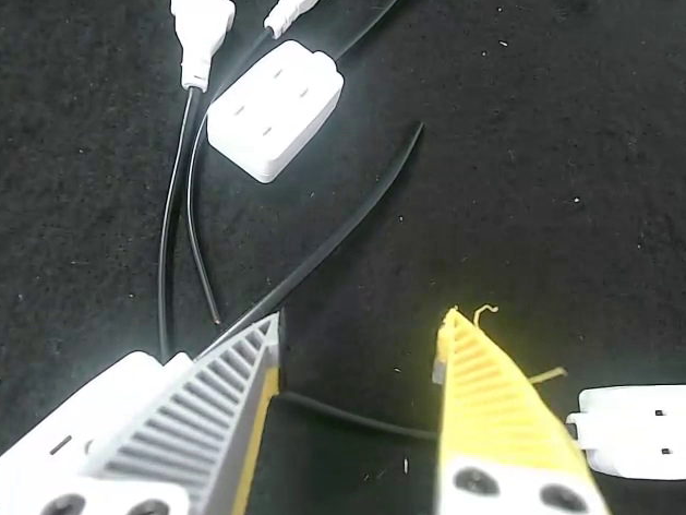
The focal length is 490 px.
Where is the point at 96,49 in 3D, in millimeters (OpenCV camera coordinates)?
(-94, -79, 187)

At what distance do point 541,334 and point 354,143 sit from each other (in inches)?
3.96

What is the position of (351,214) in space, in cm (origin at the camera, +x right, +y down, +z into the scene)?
(0.3, -1.6, 18.5)

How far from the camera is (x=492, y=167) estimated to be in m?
0.206

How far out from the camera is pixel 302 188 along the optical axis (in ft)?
0.607

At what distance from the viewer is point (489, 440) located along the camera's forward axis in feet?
0.296

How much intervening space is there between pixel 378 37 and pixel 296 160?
0.075 m

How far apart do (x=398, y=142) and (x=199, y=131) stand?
0.256 feet

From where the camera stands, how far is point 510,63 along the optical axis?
229 mm

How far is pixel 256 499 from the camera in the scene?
14.7 centimetres

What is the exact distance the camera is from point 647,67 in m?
0.247

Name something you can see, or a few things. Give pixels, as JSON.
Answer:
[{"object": "black cord", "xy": [347, 227]}]

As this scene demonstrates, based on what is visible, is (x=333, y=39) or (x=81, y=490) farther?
(x=333, y=39)

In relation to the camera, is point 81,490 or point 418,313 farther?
point 418,313

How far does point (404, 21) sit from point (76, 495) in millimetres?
220

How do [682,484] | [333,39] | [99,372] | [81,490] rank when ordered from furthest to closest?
[333,39] → [682,484] → [99,372] → [81,490]

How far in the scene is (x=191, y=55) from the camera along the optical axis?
184mm

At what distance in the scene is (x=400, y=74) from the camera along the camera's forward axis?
21.4 centimetres
